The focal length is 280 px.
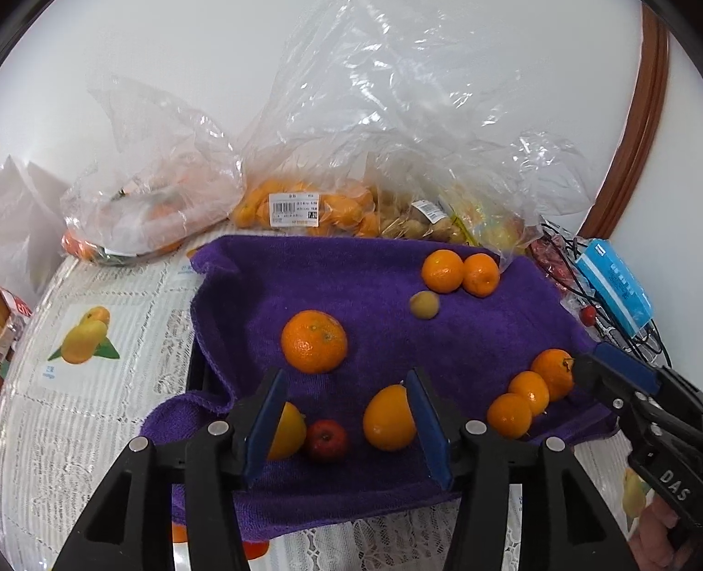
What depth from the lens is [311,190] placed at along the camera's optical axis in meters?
0.28

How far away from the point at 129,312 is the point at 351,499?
0.744 ft

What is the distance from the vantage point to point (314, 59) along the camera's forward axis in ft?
0.48

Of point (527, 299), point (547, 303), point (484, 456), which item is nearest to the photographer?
point (484, 456)

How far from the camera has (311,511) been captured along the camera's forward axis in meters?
0.10

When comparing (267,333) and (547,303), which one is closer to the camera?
(267,333)

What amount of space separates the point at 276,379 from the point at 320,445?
58 mm

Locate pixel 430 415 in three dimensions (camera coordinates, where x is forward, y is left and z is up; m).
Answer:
(0.083, -0.026, -0.042)

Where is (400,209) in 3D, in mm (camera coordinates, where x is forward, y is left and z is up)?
(321, -58, 89)

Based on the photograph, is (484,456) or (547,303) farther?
(547,303)

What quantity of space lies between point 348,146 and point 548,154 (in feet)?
0.56

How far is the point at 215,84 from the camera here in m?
0.26

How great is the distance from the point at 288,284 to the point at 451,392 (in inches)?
6.24

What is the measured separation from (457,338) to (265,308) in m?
0.16

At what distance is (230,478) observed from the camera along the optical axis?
5.7 centimetres

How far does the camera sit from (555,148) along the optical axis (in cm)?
13.2

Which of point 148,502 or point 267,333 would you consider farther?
point 267,333

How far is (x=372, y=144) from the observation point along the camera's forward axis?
23.7 centimetres

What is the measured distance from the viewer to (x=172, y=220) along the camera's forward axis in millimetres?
193

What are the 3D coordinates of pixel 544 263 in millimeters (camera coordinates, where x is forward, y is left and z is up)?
(320, -263, 34)

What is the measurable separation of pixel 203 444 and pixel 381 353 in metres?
0.16

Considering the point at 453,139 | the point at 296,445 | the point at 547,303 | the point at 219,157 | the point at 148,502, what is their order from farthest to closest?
the point at 547,303 > the point at 219,157 > the point at 453,139 > the point at 296,445 > the point at 148,502

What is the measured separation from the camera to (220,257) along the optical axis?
195 mm
